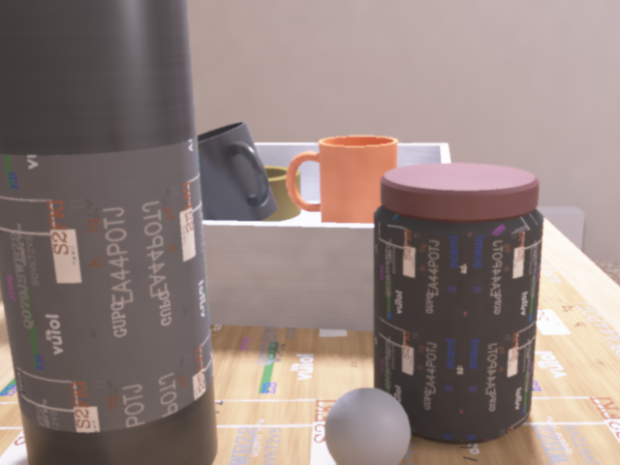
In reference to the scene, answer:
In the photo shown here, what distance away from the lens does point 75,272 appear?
0.864 feet

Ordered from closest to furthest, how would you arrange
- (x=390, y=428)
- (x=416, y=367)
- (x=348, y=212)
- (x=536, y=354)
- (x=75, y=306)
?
(x=75, y=306)
(x=390, y=428)
(x=416, y=367)
(x=536, y=354)
(x=348, y=212)

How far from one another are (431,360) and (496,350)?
0.03 metres

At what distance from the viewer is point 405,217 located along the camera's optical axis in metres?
0.32

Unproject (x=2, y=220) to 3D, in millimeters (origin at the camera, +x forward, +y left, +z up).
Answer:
(268, 120, 5)

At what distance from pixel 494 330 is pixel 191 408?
14.3 centimetres

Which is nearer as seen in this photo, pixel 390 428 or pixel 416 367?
pixel 390 428

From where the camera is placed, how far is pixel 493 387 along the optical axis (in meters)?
0.32

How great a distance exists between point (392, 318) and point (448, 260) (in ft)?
0.15

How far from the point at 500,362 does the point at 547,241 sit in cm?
39.1

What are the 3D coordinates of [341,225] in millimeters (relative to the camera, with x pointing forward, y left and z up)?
(457, -21, 5)

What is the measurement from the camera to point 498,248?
11.86 inches

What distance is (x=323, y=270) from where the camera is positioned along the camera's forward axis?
46.4 centimetres

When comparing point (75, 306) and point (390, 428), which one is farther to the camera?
point (390, 428)

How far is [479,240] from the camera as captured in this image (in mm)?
299

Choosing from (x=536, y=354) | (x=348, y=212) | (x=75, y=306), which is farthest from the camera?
(x=348, y=212)

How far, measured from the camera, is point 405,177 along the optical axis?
33.0 cm

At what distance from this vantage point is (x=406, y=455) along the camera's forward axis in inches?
12.83

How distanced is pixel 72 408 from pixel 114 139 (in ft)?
0.37

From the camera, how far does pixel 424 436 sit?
0.33 m

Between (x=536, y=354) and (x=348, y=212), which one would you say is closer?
(x=536, y=354)

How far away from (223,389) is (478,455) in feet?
0.49

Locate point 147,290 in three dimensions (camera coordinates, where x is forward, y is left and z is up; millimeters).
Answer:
(274, 65, -23)
